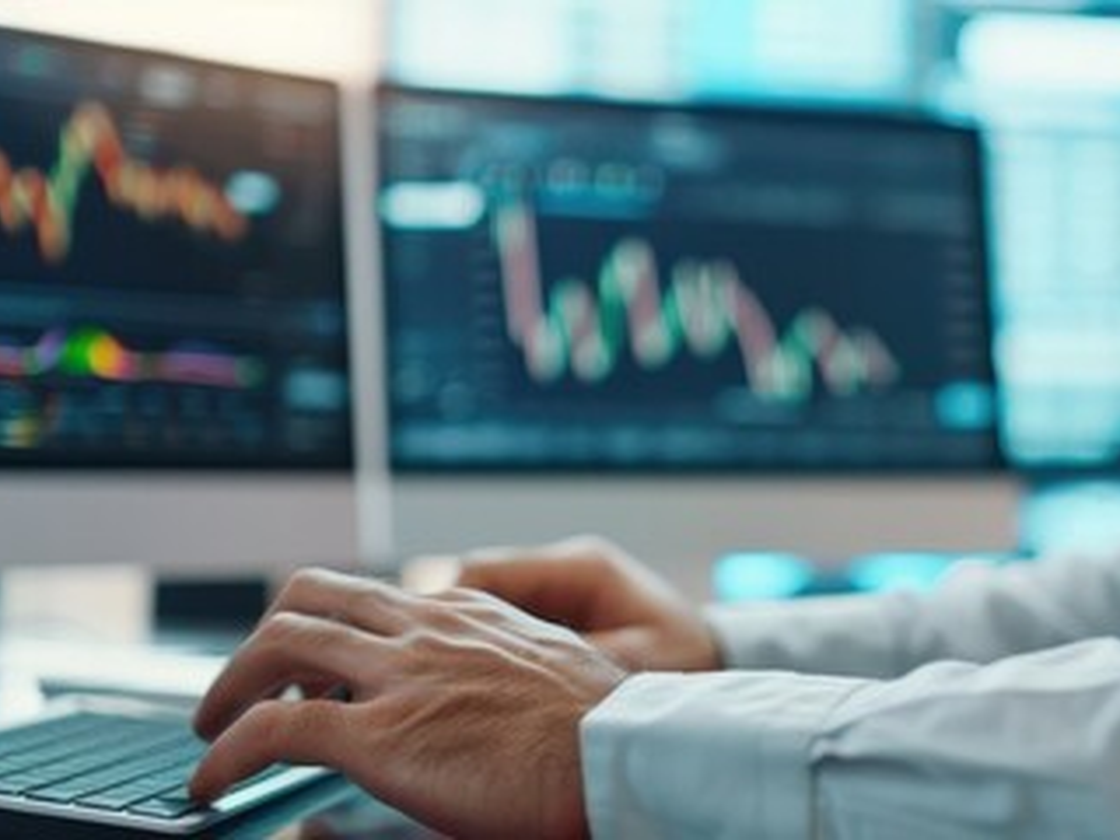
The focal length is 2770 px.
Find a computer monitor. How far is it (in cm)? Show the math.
Position in the image: (687, 327)
Opposite edges: (386, 285), (988, 369)
Size in the image = sqrt((988 - 386)^2 + (369 - 285)^2) = 608 px
Real size ≈ 48.0 cm
Distance = focal length * real size / size in the image = 2770 * 48.0 / 608 = 218.7 cm
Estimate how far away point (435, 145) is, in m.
2.121
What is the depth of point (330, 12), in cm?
206.4
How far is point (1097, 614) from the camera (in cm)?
178.5
